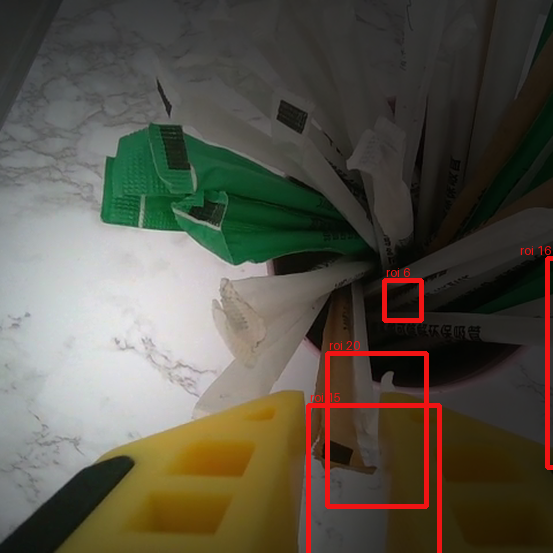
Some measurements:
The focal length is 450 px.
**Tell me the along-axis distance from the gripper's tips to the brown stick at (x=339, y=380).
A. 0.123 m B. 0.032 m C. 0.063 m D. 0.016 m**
D. 0.016 m

